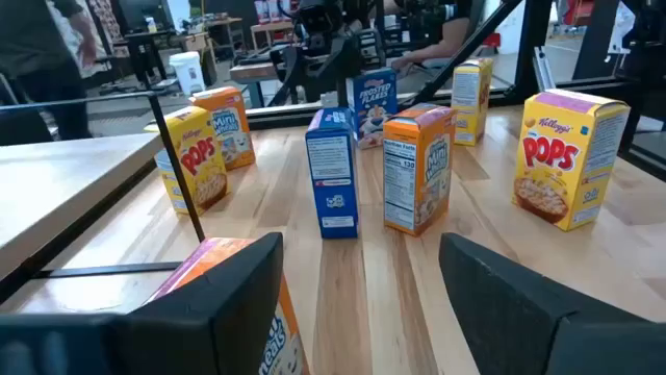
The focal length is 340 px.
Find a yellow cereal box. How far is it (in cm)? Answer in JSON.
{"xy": [574, 121], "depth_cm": 29.9}
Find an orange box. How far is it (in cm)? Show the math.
Pixel: (221, 100)
Endpoints: (214, 89), (234, 167)
Span in the image = sqrt((234 - 214)^2 + (167 - 89)^2) = 81 px
Physical span: about 12.8 cm
Distance from the camera = focal length * physical span / span in the image = 340 * 12.8 / 81 = 53.7 cm
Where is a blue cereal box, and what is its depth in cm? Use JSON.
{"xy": [370, 88], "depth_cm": 54.2}
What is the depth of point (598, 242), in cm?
32.1
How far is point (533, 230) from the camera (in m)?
0.347
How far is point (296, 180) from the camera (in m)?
0.511
